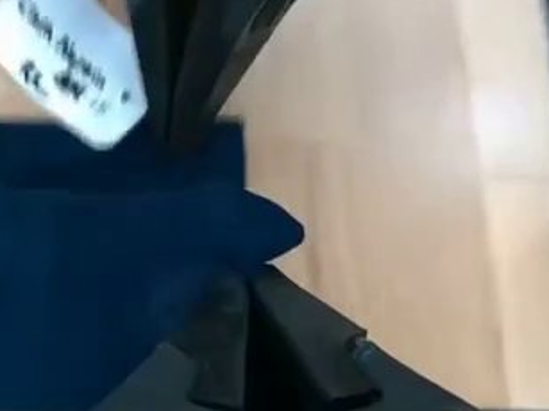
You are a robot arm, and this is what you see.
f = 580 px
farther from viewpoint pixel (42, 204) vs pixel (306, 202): Pixel (306, 202)
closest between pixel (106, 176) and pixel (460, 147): Pixel (106, 176)
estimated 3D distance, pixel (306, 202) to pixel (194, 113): 0.056 m
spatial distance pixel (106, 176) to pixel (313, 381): 0.105 m
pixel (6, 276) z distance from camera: 0.135 m
